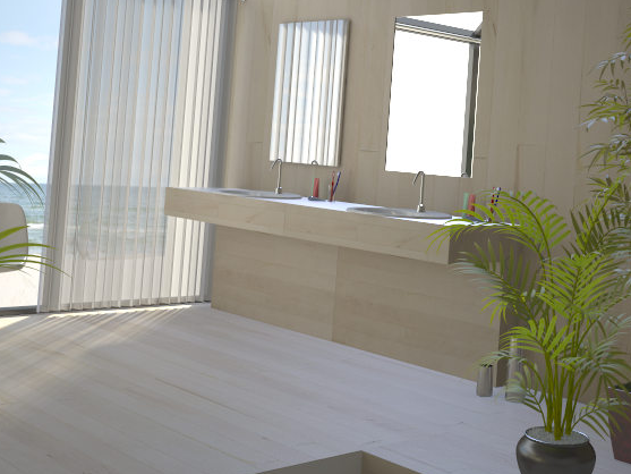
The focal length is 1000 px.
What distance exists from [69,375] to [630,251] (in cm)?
258

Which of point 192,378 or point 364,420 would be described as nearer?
point 364,420

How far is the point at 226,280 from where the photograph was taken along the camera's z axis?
258 inches

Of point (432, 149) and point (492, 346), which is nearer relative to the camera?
point (492, 346)

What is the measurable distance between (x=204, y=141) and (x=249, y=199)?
104 centimetres

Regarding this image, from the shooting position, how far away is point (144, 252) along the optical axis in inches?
252

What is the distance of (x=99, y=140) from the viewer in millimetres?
6147

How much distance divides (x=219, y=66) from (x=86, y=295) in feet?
5.43

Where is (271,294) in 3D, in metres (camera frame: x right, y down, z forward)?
(-0.26, 0.34, 6.20)

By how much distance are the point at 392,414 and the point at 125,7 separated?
3161 mm

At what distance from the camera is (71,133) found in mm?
6004

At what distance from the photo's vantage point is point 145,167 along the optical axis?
6.36 meters

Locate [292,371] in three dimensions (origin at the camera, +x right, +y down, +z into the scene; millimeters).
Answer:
(-103, 640, 4989)

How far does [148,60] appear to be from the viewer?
625 centimetres

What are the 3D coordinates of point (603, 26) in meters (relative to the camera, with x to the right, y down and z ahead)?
(1.33, -0.97, 4.48)

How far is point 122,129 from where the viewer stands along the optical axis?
6.20 m

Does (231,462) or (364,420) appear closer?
(231,462)

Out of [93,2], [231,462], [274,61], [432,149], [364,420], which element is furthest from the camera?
[274,61]

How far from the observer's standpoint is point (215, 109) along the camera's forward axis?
660 centimetres

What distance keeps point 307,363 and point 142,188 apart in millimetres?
1831

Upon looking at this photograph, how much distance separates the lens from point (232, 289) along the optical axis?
21.3ft

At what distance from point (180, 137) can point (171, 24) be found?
2.36 ft

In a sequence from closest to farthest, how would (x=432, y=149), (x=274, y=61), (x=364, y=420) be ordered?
(x=364, y=420) < (x=432, y=149) < (x=274, y=61)
